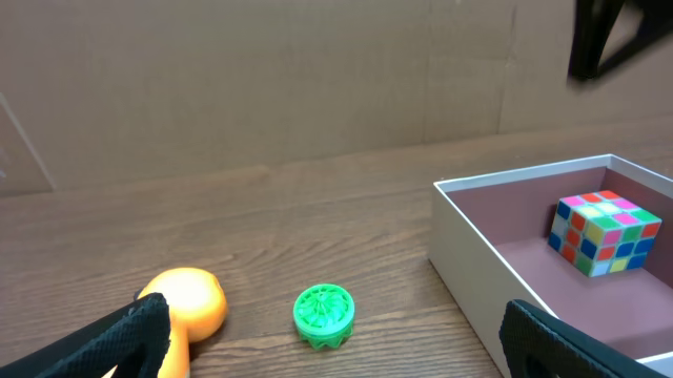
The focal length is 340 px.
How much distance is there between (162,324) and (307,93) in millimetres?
498

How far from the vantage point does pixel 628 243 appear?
0.30 metres

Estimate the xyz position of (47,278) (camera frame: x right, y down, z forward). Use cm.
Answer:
(-32.7, 10.0, 38.0)

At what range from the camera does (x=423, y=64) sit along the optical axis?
556 millimetres

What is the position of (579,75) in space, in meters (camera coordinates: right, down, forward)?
(0.187, -0.089, 0.261)

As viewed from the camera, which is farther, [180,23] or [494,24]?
[494,24]

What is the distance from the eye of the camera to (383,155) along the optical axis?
591 mm

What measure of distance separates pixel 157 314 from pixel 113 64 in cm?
53.1

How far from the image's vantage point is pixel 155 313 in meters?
0.09

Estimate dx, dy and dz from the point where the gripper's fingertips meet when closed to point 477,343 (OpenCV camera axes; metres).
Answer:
(0.111, 0.088, 0.173)

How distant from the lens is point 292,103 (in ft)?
1.82

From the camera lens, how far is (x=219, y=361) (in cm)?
27.2

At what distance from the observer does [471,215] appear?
0.33 metres

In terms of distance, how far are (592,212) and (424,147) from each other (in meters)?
0.32

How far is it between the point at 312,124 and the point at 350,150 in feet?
0.28

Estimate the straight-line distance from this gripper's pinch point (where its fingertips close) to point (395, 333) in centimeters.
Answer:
21.2

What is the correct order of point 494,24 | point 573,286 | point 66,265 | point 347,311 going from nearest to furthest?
point 347,311 → point 573,286 → point 66,265 → point 494,24

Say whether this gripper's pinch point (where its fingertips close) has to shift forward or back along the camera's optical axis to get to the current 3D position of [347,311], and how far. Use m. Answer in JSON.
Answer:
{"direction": "forward", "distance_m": 0.182}

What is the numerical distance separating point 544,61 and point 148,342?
694mm

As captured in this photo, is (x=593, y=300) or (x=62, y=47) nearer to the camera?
(x=593, y=300)

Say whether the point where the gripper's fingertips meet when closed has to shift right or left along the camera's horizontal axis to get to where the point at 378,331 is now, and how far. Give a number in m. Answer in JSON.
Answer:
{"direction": "right", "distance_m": 0.034}

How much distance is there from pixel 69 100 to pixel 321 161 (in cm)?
39.1

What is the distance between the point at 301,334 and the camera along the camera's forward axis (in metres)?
0.27

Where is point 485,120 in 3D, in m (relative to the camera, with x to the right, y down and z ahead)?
(0.269, -0.128, 0.624)

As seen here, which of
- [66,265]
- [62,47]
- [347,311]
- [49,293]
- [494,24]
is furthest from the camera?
[494,24]

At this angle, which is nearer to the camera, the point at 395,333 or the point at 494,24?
the point at 395,333

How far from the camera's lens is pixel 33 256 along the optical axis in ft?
1.37
